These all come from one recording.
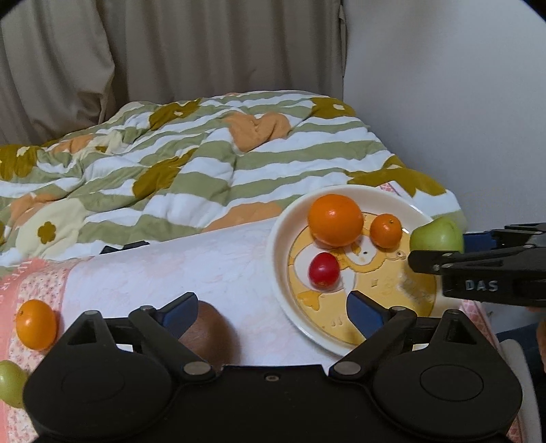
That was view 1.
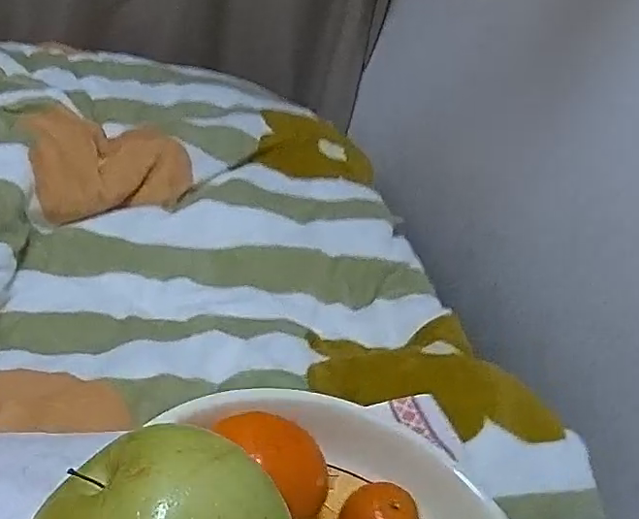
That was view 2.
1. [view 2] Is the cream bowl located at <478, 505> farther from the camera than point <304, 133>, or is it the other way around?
Looks like point <304, 133>.
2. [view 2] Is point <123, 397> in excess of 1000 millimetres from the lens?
no
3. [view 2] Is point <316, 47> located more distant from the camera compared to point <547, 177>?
yes
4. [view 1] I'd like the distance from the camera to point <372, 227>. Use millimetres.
Depth: 258 millimetres.
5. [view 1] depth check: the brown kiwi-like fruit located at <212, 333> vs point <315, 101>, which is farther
Farther: point <315, 101>
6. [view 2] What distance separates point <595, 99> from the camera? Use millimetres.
Approximately 861 millimetres.
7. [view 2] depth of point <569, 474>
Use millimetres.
Depth: 558 millimetres.
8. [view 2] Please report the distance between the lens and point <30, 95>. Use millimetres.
About 918 millimetres from the camera.
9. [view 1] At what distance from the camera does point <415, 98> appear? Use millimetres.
Roughly 684 millimetres from the viewpoint.
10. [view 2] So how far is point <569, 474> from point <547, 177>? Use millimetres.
roughly 479 millimetres
